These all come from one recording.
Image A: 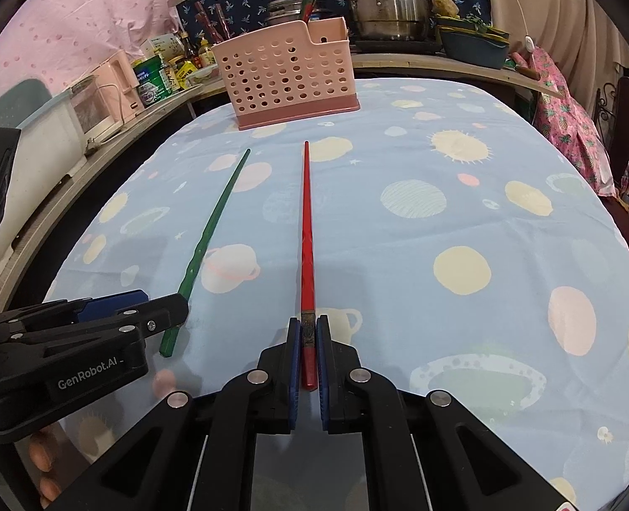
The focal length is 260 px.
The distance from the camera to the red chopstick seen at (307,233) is 0.171m.
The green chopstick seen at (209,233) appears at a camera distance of 0.196m.
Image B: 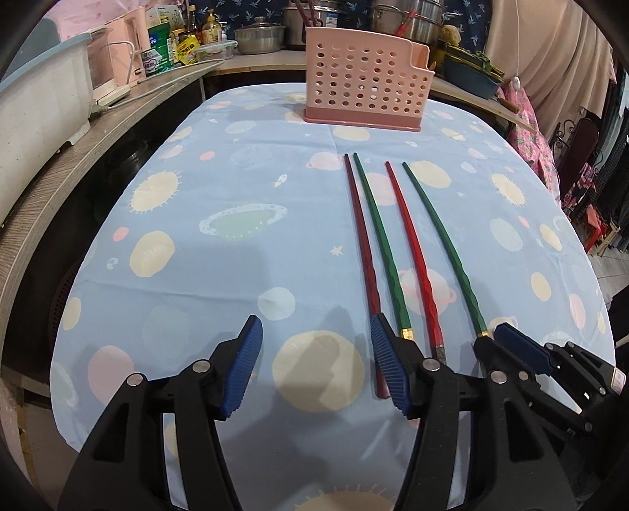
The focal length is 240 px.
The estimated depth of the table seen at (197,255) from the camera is 0.175m.
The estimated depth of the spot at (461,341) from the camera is 0.142m.
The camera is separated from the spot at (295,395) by 0.123m.
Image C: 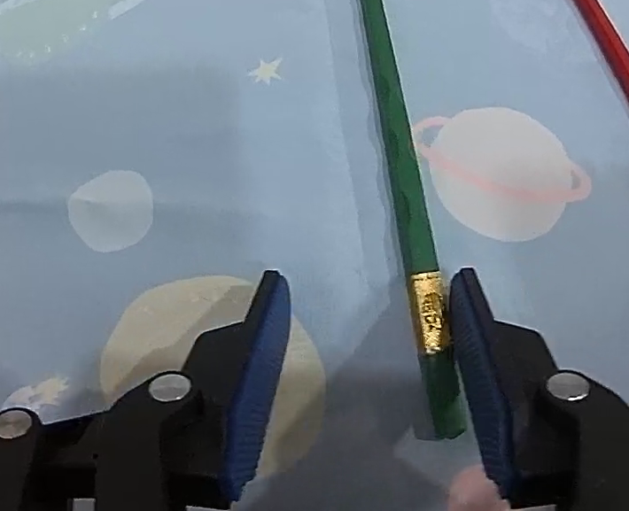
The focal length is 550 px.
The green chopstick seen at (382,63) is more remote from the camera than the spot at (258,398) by 0.059m.
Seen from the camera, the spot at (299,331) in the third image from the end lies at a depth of 0.111m.
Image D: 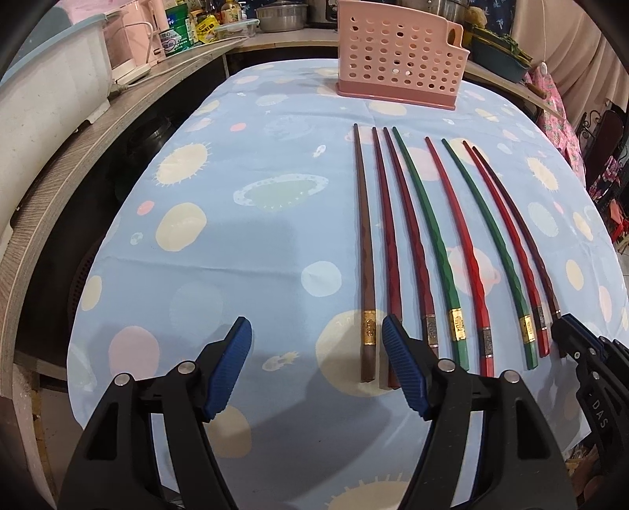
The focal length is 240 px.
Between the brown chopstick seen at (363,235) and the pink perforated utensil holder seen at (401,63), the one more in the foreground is the brown chopstick.
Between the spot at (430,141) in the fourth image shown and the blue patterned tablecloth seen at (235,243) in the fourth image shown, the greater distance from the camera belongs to the spot at (430,141) in the fourth image shown.
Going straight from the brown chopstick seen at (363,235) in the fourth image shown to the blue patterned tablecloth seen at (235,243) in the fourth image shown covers 0.088m.
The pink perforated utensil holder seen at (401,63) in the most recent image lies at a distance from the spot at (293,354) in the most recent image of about 0.348m.
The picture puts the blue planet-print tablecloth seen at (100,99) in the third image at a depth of 0.152m.
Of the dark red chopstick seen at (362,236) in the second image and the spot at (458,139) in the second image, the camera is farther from the spot at (458,139) in the second image.
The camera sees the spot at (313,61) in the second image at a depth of 0.242m.
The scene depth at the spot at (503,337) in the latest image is 0.120m.
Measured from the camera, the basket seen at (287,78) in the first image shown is 0.292m away.
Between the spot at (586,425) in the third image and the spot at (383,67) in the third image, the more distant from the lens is the spot at (383,67) in the third image.
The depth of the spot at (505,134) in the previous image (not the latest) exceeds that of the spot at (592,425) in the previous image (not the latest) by 0.076m.
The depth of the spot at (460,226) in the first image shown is 0.153m.
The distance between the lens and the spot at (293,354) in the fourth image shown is 0.125m.
